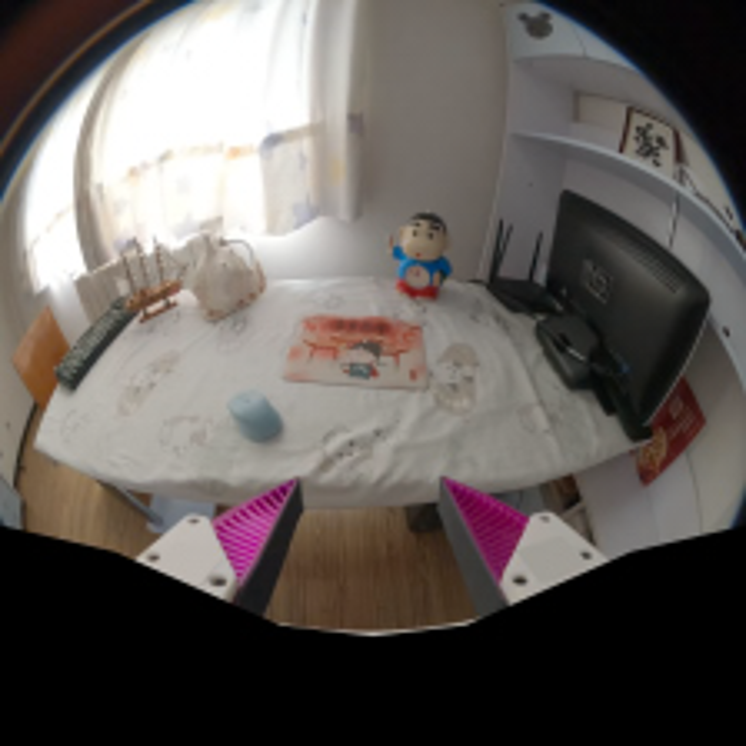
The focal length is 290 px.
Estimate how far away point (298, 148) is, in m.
0.600
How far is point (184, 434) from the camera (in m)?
0.395
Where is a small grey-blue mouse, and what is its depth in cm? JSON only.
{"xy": [258, 421], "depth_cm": 40.0}
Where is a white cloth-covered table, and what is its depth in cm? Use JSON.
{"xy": [201, 427], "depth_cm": 41.0}
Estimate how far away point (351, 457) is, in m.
0.406
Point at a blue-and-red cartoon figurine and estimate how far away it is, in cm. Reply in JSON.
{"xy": [421, 254], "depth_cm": 62.0}
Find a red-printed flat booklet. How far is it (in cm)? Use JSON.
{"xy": [358, 348], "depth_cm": 57.4}
